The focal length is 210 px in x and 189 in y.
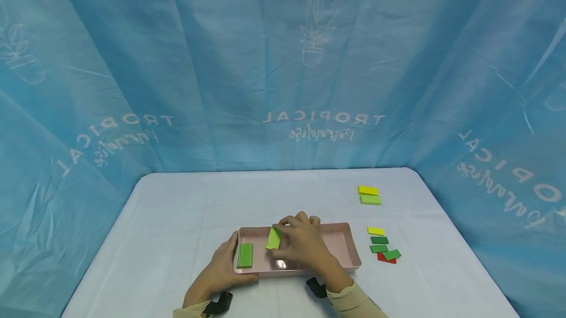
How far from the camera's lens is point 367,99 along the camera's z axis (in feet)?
1.942

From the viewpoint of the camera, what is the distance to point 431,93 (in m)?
0.591

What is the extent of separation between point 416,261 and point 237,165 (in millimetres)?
609

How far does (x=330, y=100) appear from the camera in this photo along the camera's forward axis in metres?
0.618

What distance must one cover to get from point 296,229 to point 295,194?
9.19 inches

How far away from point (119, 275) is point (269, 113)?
1.940 feet

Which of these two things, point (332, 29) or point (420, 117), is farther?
point (420, 117)

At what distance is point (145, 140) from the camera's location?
2.109ft

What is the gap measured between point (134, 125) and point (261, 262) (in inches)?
21.58

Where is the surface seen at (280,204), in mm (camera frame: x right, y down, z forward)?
(-4, 161, 655)

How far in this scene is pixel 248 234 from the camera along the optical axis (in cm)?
57.9

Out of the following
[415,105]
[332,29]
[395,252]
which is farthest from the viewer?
[415,105]

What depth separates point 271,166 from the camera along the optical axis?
0.754 m

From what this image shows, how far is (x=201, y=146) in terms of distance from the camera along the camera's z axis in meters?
0.680

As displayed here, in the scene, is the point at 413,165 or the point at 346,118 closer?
the point at 346,118

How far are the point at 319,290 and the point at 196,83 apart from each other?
1.997 feet

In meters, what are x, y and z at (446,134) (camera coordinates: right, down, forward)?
(0.511, -0.082, 0.648)

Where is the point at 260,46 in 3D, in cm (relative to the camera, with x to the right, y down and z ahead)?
(-4.9, -28.7, 48.4)

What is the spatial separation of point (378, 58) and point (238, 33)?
13.24 inches

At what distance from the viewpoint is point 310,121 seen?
0.667 m

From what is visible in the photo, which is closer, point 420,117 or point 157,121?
point 157,121

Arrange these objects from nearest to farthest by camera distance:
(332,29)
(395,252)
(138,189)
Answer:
(332,29)
(395,252)
(138,189)

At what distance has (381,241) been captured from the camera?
1.902ft
